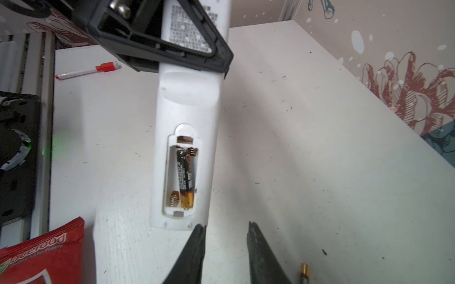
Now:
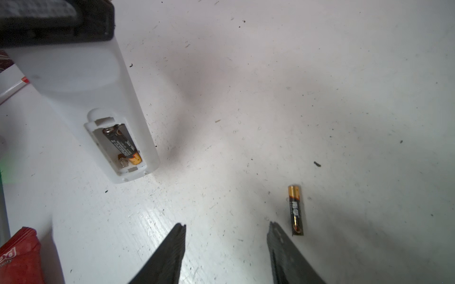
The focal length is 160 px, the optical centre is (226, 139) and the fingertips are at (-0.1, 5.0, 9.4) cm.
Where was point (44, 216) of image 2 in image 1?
[89, 208]
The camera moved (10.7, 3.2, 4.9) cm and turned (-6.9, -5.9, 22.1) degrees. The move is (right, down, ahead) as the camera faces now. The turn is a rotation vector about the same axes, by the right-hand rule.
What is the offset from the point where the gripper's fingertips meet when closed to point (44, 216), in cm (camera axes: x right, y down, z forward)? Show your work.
Same point in image 1: (89, 208)
Lens distortion: small
Corrected for the turn = (89, 208) rotated by (6.9, 5.9, -22.1) degrees = (149, 220)
Disparity in x = 149 - 44 = 105 px
Pixels from centre = 149 - 226 = -77 px
Depth = (focal length × move right - pixels from centre × move ahead) / disparity = (160 × 10.7 - (-77) × 4.9) / 105 = (1712 - (-377.3)) / 105 = 2089.3 / 105 = 19.9 cm
Right of the camera ≈ -22.7 cm
Down from the camera ≈ 9.0 cm
Offset = (right, down, depth) - fingertips = (-22.7, 9.0, 19.9) - (-0.1, 5.0, 9.4) = (-22.6, 4.0, 10.5) cm
Between the fingers? no
